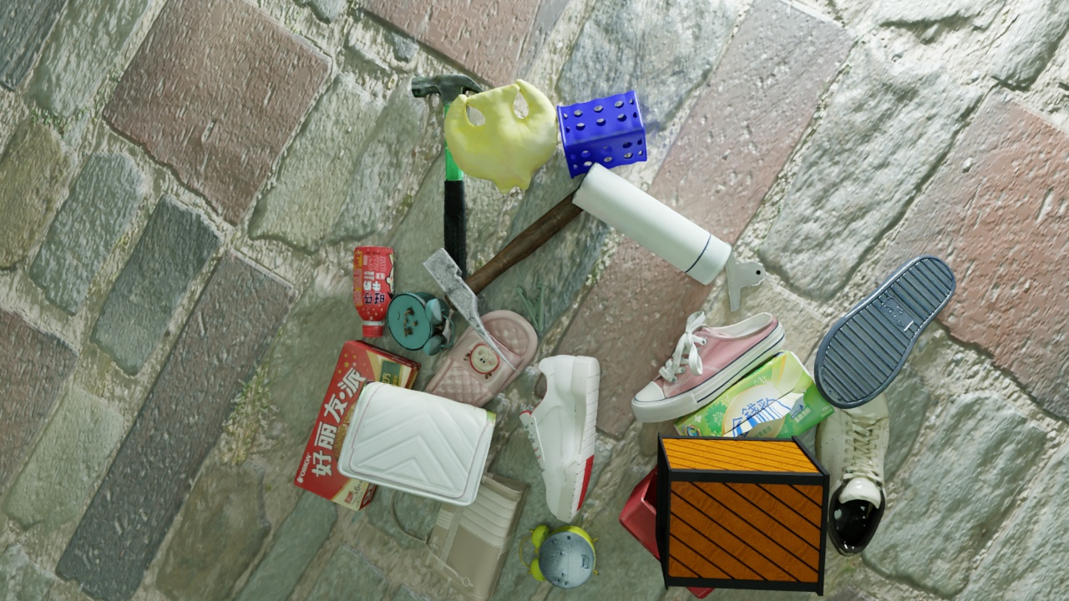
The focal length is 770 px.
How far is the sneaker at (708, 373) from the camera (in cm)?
107.0
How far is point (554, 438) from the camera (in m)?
1.066
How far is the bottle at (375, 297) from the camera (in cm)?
116.8
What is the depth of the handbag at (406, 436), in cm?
108.8
